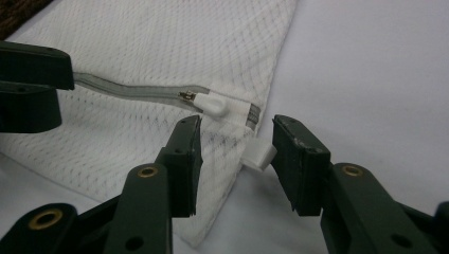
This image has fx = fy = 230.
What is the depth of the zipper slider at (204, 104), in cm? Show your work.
Actual span ≈ 2.8 cm
Opposite edges: (179, 97), (226, 110)
Span in pixels = √((226 - 179)² + (110 - 97)²) = 49 px
Distance = focal length · actual span / span in pixels = 230 · 2.8 / 49 = 13.1 cm
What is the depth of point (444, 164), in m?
0.10
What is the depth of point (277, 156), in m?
0.09
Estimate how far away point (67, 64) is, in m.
0.13
